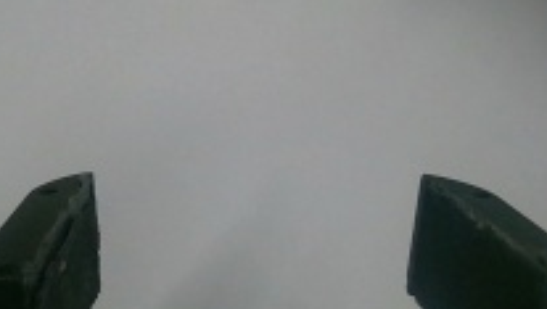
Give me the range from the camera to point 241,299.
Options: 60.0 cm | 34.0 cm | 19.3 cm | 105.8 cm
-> 19.3 cm
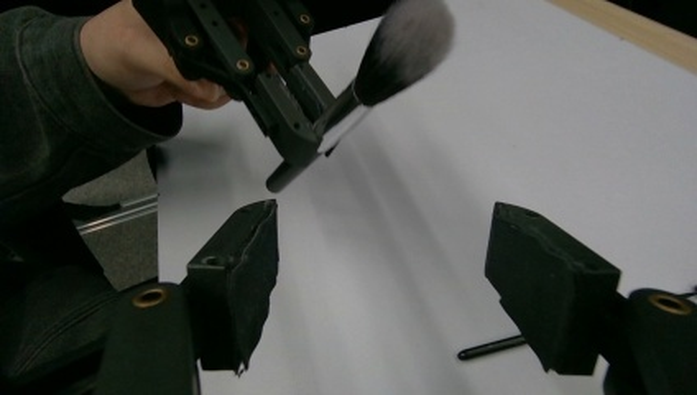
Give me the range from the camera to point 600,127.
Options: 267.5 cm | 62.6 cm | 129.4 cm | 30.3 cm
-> 30.3 cm
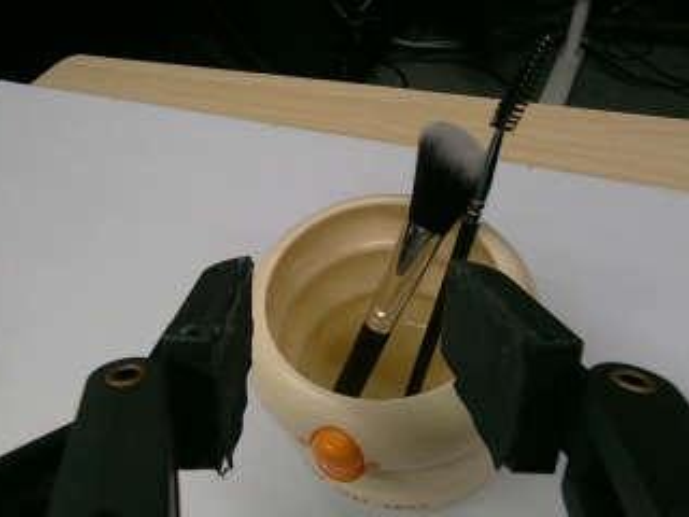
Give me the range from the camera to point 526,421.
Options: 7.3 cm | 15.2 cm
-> 7.3 cm
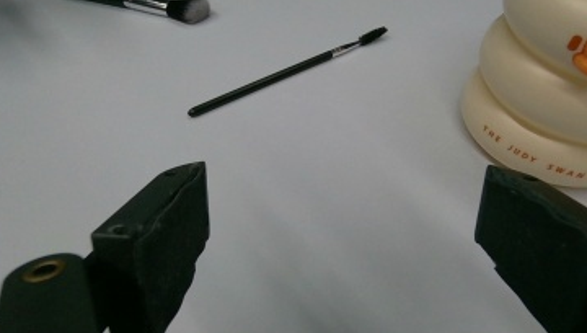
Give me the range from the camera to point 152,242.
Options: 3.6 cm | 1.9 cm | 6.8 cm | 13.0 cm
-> 6.8 cm
